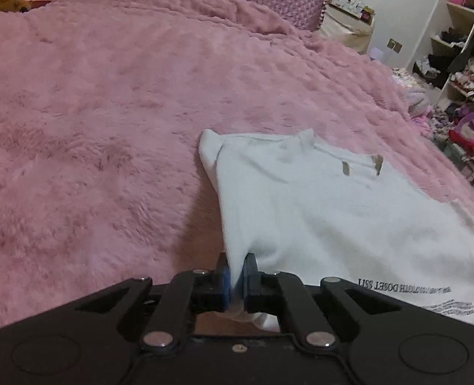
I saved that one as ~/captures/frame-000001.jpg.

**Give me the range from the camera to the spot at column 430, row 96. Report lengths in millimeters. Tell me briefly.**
1987 mm from the camera.

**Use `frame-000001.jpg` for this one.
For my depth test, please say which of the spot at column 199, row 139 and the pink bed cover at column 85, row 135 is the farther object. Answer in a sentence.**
The more distant is the spot at column 199, row 139.

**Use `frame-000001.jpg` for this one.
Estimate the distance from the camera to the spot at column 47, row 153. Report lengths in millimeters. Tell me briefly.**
Maybe 259 mm.

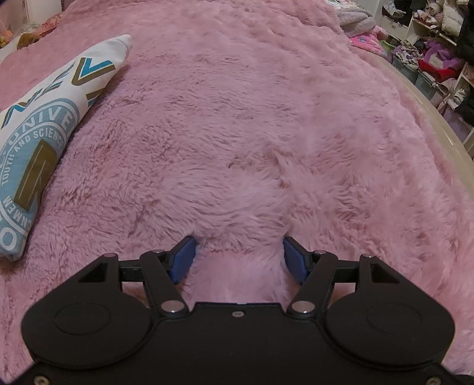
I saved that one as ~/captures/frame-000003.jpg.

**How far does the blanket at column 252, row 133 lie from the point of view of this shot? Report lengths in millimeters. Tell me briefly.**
Roughly 206 mm.

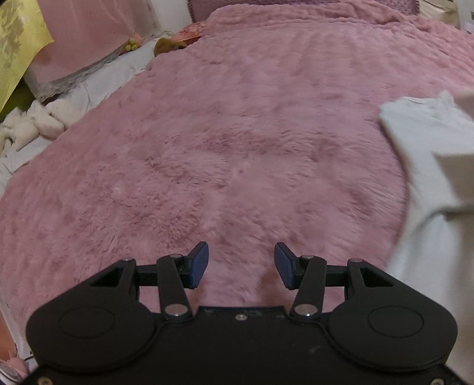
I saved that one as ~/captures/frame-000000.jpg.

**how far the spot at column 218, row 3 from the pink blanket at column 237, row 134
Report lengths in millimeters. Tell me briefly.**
Looks like 1876 mm.

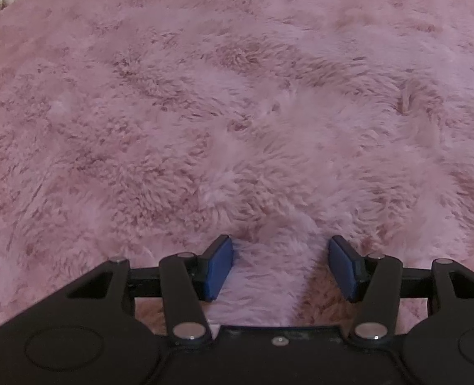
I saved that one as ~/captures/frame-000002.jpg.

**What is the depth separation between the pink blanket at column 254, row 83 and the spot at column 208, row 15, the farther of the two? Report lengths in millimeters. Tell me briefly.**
Approximately 71 mm.

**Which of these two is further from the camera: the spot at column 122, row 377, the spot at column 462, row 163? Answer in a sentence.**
The spot at column 462, row 163 is the farther one.

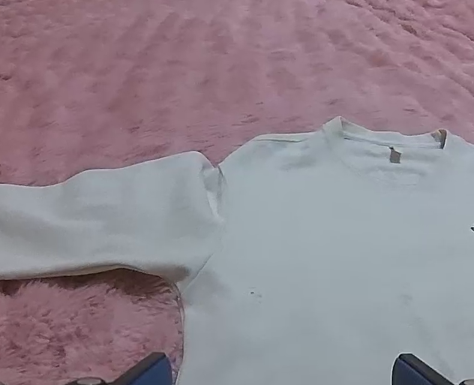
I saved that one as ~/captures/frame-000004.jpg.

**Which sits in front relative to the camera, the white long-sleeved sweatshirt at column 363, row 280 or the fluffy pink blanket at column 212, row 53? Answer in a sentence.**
The white long-sleeved sweatshirt is closer to the camera.

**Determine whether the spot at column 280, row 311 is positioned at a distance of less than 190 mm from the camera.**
no

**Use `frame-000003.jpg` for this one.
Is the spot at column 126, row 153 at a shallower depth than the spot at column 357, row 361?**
no

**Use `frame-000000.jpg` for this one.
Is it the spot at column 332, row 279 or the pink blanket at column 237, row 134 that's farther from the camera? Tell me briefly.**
Farther: the pink blanket at column 237, row 134

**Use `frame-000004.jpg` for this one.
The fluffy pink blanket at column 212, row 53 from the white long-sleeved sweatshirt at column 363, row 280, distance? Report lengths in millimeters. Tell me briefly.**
About 605 mm apart.

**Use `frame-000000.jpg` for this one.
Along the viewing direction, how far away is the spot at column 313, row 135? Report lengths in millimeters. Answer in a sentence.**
That's 276 mm.

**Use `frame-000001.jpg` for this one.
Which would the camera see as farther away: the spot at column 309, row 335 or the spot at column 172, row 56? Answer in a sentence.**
The more distant is the spot at column 172, row 56.

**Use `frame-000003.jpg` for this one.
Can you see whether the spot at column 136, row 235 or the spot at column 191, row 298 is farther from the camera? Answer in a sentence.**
The spot at column 136, row 235 is further away.

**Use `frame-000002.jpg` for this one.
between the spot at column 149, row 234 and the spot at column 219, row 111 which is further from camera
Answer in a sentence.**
That's the spot at column 219, row 111.

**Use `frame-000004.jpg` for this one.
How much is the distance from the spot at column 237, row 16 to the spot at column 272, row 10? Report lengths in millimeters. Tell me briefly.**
Roughly 125 mm in a straight line.

